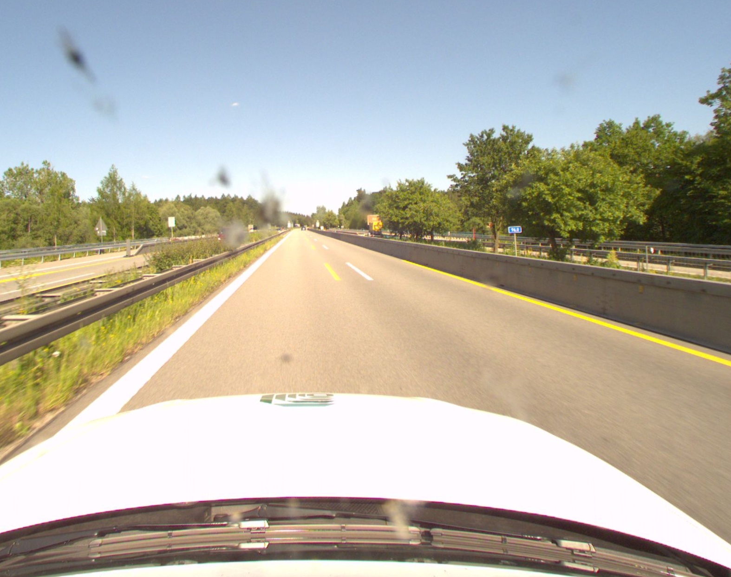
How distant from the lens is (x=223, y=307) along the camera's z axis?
27.8 feet

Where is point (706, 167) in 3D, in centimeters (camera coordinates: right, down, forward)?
(2302, -847, 3459)

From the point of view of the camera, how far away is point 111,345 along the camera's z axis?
518 centimetres

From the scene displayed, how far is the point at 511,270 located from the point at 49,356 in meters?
9.41

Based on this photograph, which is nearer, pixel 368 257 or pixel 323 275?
pixel 323 275

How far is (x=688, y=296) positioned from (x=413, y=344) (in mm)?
3537

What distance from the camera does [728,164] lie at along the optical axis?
3388 centimetres

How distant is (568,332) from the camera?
6.77 m

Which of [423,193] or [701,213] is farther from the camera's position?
[423,193]

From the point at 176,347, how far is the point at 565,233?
71.3ft

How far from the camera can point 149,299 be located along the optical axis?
24.2ft

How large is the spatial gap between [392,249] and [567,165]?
8.50 metres

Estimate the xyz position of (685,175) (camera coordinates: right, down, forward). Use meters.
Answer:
(22.73, -8.38, 36.24)

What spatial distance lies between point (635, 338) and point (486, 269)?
5.95 meters

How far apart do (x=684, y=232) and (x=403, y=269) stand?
33516 millimetres

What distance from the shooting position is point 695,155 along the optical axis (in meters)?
35.2

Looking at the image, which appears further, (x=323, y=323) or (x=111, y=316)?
(x=323, y=323)

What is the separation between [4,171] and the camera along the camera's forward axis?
67035mm

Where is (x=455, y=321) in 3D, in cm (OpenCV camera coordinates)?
(130, 47, 736)

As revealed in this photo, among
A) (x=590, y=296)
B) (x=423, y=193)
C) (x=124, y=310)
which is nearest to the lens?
(x=124, y=310)

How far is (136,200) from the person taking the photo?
52879mm

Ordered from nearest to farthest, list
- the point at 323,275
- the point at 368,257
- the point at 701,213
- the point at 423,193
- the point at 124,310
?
the point at 124,310 < the point at 323,275 < the point at 368,257 < the point at 701,213 < the point at 423,193

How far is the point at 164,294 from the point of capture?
7938mm
